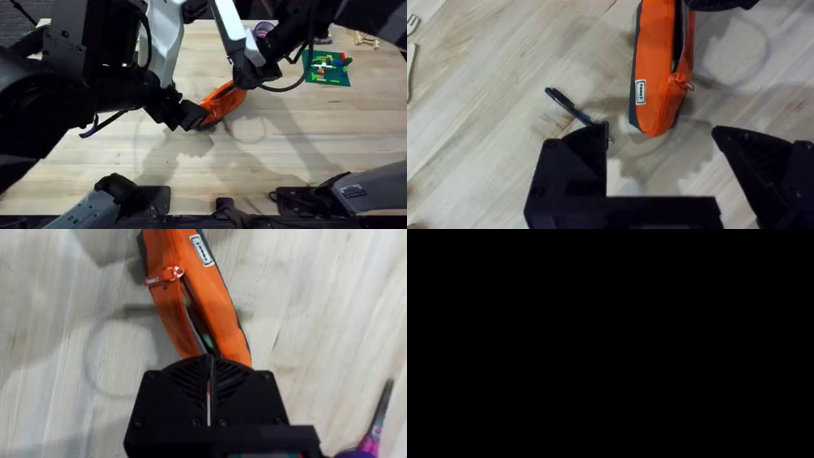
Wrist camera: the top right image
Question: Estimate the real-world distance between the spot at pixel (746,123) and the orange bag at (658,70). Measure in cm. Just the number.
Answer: 18.6

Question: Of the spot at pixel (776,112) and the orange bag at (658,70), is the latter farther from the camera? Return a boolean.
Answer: false

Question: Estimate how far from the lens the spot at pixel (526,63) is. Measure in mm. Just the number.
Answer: 405

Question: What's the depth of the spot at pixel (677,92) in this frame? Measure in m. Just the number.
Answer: 0.312

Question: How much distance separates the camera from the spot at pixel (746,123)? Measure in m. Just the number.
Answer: 0.376

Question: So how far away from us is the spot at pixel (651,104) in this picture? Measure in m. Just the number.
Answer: 0.321

